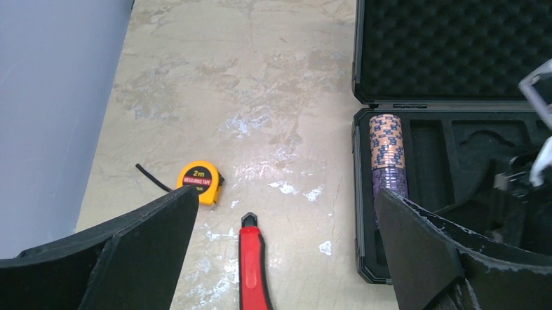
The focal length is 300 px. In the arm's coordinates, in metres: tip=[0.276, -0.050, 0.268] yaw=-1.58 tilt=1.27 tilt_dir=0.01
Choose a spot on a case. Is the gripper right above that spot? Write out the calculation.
Case: pixel (459, 31)
Spot straight below the gripper: (308, 248)
Gap right in the picture ≈ 0.195 m
Gap up in the picture ≈ 0.243 m
Picture right, in the arm's axes = (cos(yaw), sin(yaw)) = (cos(-1.58), sin(-1.58)) = (-0.009, -1.000)
Picture up, in the arm's axes = (-sin(yaw), cos(yaw)) = (1.000, -0.009)
Move = gap right × picture right + gap up × picture up = 0.195 × (-0.009, -1.000) + 0.243 × (1.000, -0.009) = (0.241, -0.197) m
Target = tip + move = (0.276, -0.050) + (0.241, -0.197) = (0.517, -0.247) m
Length of the move = √(0.241² + (-0.197)²) = 0.311 m
Lined up (within 0.02 m)? 0.311 ≥ 0.02, so no
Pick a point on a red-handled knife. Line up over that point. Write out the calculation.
Red-handled knife: pixel (250, 273)
Spot straight below the gripper: (308, 248)
Gap right in the picture ≈ -0.068 m
Gap up in the picture ≈ -0.030 m
Picture right, in the arm's axes = (cos(yaw), sin(yaw)) = (cos(-1.58), sin(-1.58)) = (-0.009, -1.000)
Picture up, in the arm's axes = (-sin(yaw), cos(yaw)) = (1.000, -0.009)
Move = gap right × picture right + gap up × picture up = -0.068 × (-0.009, -1.000) + (-0.030) × (1.000, -0.009) = (-0.029, 0.068) m
Target = tip + move = (0.276, -0.050) + (-0.029, 0.068) = (0.247, 0.018) m
Length of the move = √((-0.029)² + 0.068²) = 0.074 m
Lined up before moving (within 0.02 m)? 0.074 ≥ 0.02, so no
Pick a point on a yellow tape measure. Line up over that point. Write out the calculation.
Yellow tape measure: pixel (199, 174)
Spot straight below the gripper: (308, 248)
Gap right in the picture ≈ -0.144 m
Gap up in the picture ≈ 0.092 m
Picture right, in the arm's axes = (cos(yaw), sin(yaw)) = (cos(-1.58), sin(-1.58)) = (-0.009, -1.000)
Picture up, in the arm's axes = (-sin(yaw), cos(yaw)) = (1.000, -0.009)
Move = gap right × picture right + gap up × picture up = -0.144 × (-0.009, -1.000) + 0.092 × (1.000, -0.009) = (0.093, 0.143) m
Target = tip + move = (0.276, -0.050) + (0.093, 0.143) = (0.369, 0.093) m
Length of the move = √(0.093² + 0.143²) = 0.171 m
Lined up before moving (within 0.02 m)? 0.171 ≥ 0.02, so no
